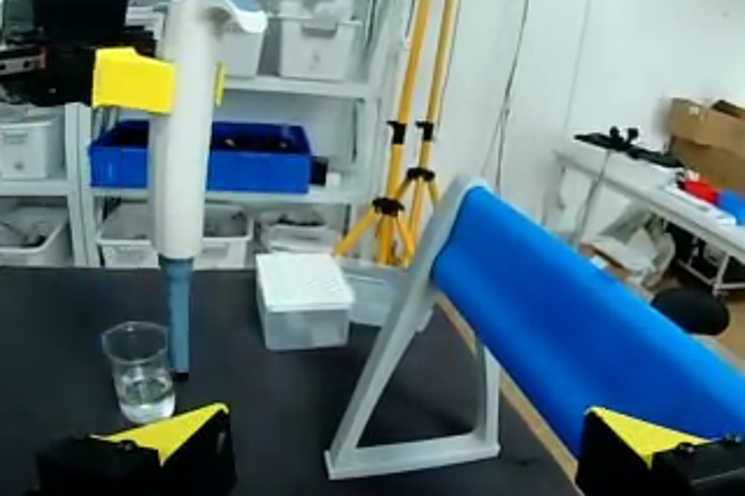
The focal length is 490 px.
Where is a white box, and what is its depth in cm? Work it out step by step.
Location: (303, 296)
Endpoints: (259, 302), (352, 302)
Size in pixels = 352 - 259 = 93 px
True size ≈ 10.8 cm
Depth = focal length × true size / size in pixels = 490 × 10.8 / 93 = 56.9 cm
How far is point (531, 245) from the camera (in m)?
0.25
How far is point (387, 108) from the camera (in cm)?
180.3
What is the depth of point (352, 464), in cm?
39.7
